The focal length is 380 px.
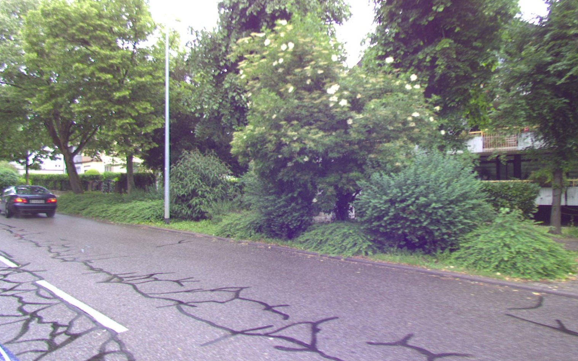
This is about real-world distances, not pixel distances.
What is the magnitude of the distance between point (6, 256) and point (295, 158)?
6078 millimetres

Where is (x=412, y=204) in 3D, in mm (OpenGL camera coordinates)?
(2499, -473, -7553)

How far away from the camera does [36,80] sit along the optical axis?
19993 mm

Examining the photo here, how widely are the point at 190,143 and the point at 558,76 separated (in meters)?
17.6

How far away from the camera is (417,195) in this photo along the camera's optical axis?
297 inches

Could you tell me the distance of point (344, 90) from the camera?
803 centimetres

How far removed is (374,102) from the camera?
25.4 ft

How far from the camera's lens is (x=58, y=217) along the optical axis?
16.7 meters

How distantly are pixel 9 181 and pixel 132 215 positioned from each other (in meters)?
26.7

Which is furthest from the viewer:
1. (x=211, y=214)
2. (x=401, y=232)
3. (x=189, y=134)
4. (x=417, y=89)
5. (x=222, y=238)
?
(x=189, y=134)

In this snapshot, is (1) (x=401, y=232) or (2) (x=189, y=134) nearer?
(1) (x=401, y=232)

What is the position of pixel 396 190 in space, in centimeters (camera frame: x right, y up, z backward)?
(215, -20, -745)

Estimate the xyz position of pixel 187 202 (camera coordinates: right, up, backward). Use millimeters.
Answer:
(-3889, -805, -14940)

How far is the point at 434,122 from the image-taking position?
27.7 feet

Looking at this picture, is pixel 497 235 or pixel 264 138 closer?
pixel 497 235

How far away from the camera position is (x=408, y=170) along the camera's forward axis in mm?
8051

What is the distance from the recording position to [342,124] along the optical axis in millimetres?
8957

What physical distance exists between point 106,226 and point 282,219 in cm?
799

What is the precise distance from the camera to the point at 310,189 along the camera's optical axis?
995 cm

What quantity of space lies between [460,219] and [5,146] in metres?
32.3

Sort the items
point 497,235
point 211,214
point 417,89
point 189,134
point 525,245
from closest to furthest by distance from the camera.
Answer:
point 525,245
point 497,235
point 417,89
point 211,214
point 189,134

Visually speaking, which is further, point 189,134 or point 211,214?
point 189,134

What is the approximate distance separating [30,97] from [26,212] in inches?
365
